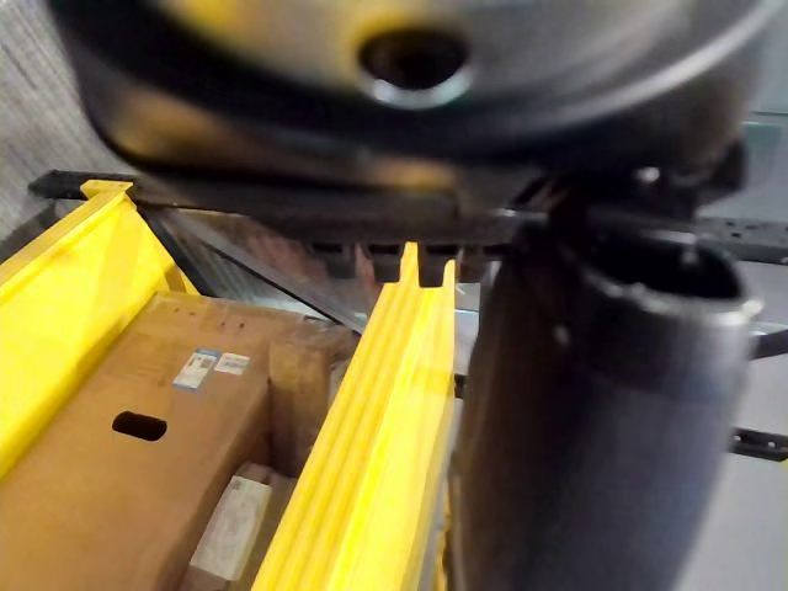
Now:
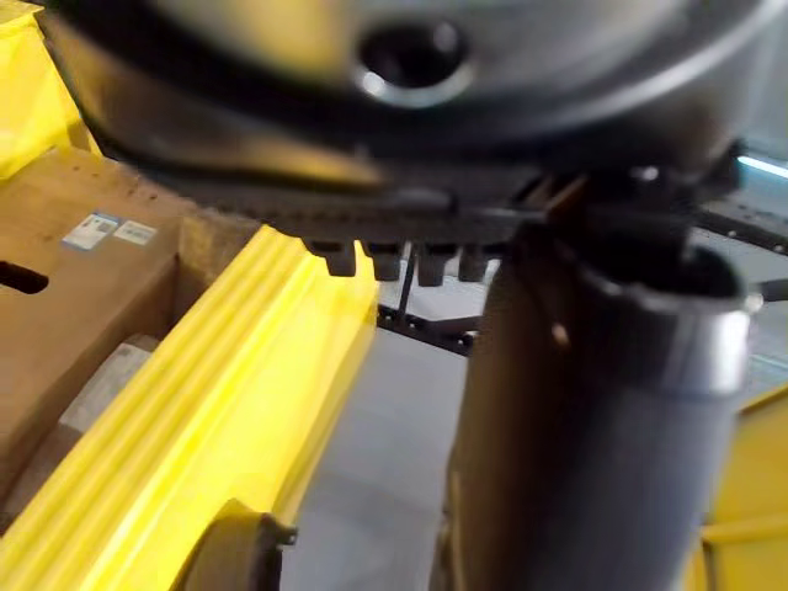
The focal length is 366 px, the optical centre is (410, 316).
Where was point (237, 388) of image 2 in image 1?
[354, 563]
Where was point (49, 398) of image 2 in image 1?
[180, 545]
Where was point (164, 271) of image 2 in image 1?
[260, 397]
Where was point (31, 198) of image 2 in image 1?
[143, 347]
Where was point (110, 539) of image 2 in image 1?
out of view
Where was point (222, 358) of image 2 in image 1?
[338, 537]
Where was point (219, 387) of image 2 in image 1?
[341, 571]
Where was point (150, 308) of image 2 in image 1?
[253, 434]
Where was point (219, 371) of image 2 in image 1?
[338, 552]
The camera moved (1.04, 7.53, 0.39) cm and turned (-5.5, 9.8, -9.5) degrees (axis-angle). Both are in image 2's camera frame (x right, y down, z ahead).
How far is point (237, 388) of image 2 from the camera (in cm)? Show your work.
Same point in image 1: (354, 563)
Lens distortion: small
Without the rotation = (354, 563) rotated by (5.5, -9.8, 9.5) degrees = (255, 508)
Shift in y = 508 - 388 = 120 px
Pixels from centre = 508 - 316 = 192 px
Depth = (focal length * move down - pixels from centre * move ahead) / shift = (366 * 7.53 - 192 * 0.39) / 120 = (2755.98 - 74.88) / 120 = 2681.1 / 120 = 22.3 cm
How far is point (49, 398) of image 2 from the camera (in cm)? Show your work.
Same point in image 1: (180, 545)
Lens distortion: small
Without the rotation = (180, 545) rotated by (5.5, -9.8, 9.5) degrees = (60, 478)
Shift in y = 478 - 398 = 80 px
Pixels from centre = 478 - 316 = 162 px
Depth = (focal length * move down - pixels from centre * move ahead) / shift = (366 * 7.53 - 162 * 0.39) / 80 = (2755.98 - 63.18) / 80 = 2692.8 / 80 = 33.7 cm
